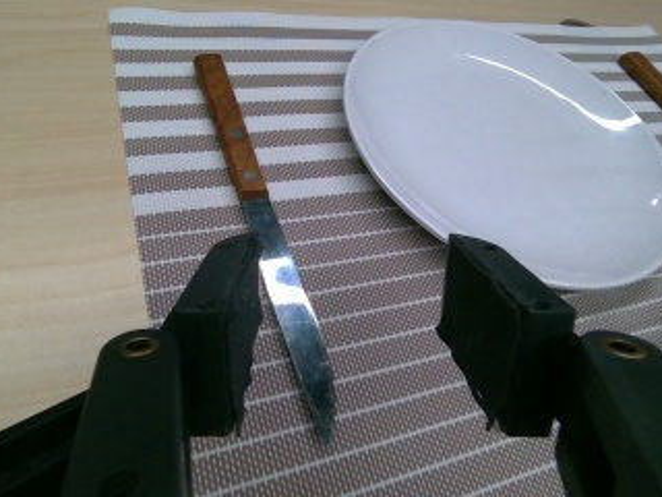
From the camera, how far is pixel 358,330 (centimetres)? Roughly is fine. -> Its depth is about 19 centimetres.
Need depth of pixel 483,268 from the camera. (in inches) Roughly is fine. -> Depth: 3 inches.
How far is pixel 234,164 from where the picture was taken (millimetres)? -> Close to 208 millimetres.
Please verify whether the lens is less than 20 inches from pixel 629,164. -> yep
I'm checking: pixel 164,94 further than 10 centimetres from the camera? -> yep
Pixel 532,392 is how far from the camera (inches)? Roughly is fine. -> Maybe 3 inches.
